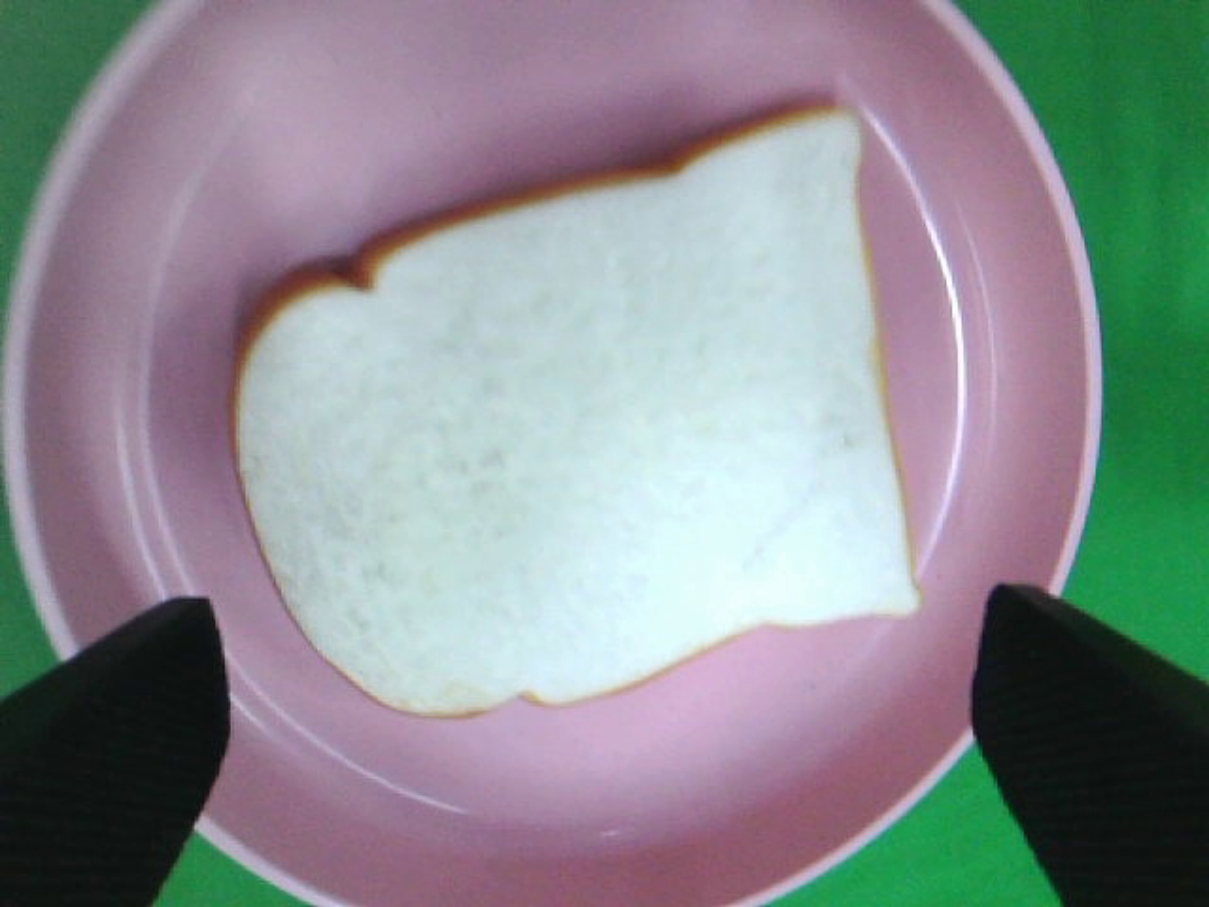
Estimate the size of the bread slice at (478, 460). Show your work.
Physical size: about 13.0 cm
Edge pixels: (254, 519), (877, 356)
Apparent size = sqrt((877 - 254)^2 + (519 - 356)^2) = 644 px
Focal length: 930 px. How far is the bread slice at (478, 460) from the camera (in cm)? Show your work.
Depth = focal length * physical size / apparent size = 930 * 13.0 / 644 = 18.8 cm
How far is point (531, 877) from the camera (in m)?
0.21
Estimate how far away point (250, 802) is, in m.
0.19
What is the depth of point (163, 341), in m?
0.18
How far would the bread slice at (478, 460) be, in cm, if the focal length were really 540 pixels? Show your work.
Depth = focal length * physical size / apparent size = 540 * 13.0 / 644 = 10.9 cm
